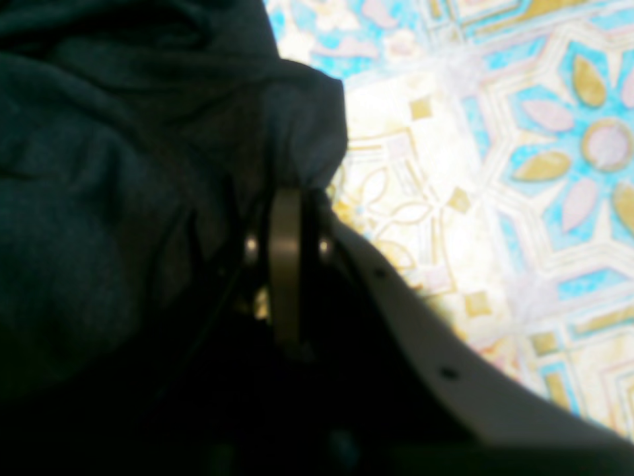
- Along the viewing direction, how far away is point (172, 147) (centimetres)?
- It's 11.0 cm away.
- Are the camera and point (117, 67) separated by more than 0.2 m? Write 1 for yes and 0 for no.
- 0
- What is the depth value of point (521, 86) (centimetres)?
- That's 12.5 cm.
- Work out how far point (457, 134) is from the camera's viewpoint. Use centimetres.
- Close to 12.3 cm.
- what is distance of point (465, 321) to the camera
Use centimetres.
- 11.7 cm, roughly.
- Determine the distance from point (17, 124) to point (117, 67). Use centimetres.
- That's roughly 3.6 cm.
